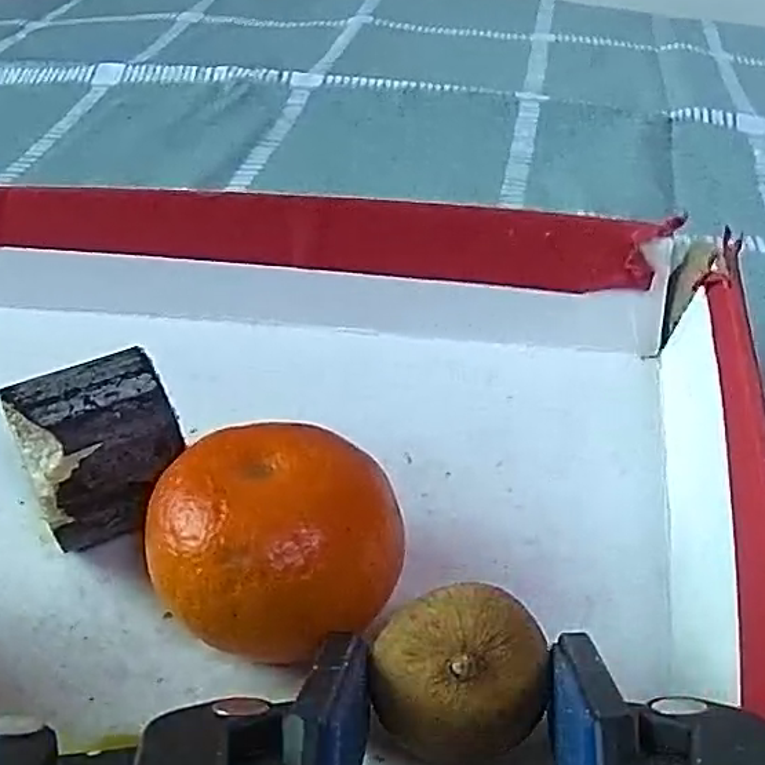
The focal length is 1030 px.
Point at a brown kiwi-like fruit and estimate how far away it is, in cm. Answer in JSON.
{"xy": [463, 660], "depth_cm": 13.5}
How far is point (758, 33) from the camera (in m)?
0.517
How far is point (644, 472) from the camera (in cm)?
22.1
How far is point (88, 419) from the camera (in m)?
0.180
